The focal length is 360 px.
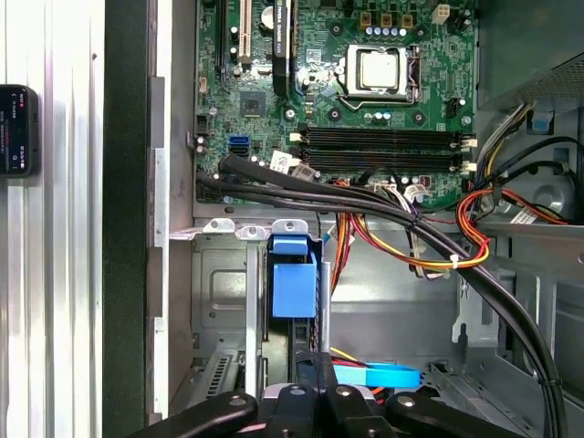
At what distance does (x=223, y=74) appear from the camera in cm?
30.8

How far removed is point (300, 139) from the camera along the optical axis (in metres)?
0.305

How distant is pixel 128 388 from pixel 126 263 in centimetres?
5.5

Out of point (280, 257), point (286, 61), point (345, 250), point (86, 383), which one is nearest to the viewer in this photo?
point (280, 257)

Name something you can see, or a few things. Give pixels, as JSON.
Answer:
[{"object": "light-blue cable", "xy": [382, 373]}]

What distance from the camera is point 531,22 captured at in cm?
26.2

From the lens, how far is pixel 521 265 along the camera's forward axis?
0.256 meters

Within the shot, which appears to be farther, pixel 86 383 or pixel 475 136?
pixel 86 383

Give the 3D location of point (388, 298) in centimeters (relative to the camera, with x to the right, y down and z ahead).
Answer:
(9.0, 7.1, 33.8)

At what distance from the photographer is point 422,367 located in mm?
338

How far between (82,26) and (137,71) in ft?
0.777

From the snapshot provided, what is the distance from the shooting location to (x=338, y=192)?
0.251 m

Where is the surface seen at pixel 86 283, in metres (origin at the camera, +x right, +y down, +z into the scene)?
(-0.189, 0.055, 0.327)

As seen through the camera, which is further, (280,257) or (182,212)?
(182,212)

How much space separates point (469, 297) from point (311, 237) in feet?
0.564

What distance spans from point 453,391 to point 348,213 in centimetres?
17.4

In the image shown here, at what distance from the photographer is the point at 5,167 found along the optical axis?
1.014 feet

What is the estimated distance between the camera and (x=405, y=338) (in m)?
0.340
